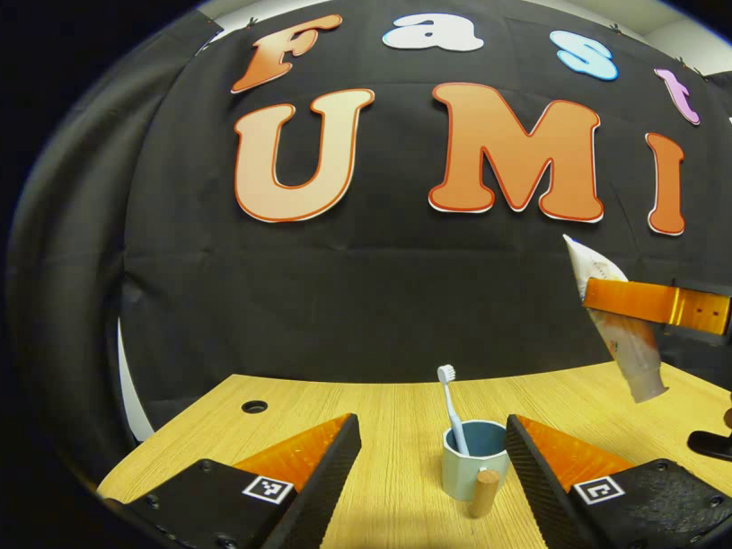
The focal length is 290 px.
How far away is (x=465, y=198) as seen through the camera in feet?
1.688

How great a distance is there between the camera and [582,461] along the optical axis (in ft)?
0.208

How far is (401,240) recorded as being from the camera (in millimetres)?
556

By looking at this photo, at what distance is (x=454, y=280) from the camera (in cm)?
55.3

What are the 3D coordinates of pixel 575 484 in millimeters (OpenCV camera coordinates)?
(62, 78, 49)

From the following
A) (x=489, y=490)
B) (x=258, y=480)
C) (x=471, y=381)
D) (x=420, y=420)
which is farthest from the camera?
(x=471, y=381)

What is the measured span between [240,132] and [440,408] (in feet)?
2.757

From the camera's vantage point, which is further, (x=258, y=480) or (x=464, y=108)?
(x=464, y=108)

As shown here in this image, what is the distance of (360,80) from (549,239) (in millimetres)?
592

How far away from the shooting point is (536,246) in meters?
0.514

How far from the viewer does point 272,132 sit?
56.8 centimetres

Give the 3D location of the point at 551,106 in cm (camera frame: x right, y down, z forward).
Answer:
(38.1, -45.2, 44.2)

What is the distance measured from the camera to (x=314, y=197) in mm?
565

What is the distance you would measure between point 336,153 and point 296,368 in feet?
1.792

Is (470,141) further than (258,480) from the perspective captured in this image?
Yes

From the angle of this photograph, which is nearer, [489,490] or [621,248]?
[489,490]

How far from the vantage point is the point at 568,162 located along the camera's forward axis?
1.494 ft

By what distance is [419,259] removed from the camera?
557 millimetres

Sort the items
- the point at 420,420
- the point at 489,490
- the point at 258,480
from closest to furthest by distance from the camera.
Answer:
the point at 258,480 → the point at 489,490 → the point at 420,420

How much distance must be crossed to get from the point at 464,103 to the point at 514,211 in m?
0.288

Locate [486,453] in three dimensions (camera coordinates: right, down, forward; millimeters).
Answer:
(147, 274, 290)

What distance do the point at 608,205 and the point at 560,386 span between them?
489mm

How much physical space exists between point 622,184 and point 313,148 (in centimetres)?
70.7
